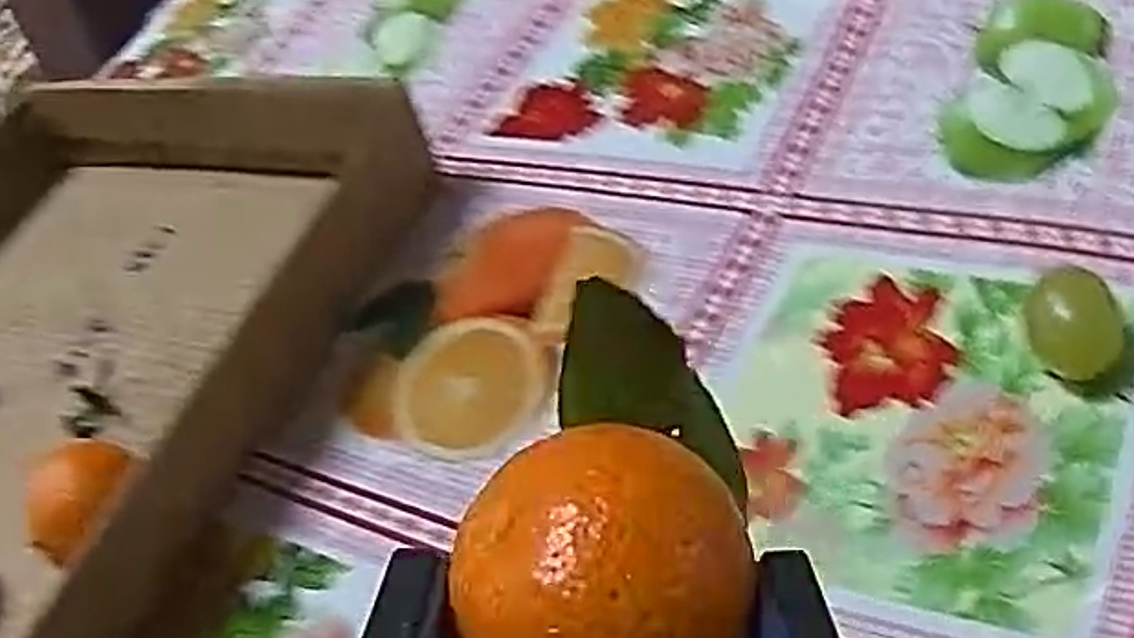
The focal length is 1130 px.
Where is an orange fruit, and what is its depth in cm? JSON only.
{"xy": [597, 565], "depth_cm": 10.5}
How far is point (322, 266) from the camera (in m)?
0.303
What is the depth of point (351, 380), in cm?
30.2
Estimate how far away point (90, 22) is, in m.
1.377
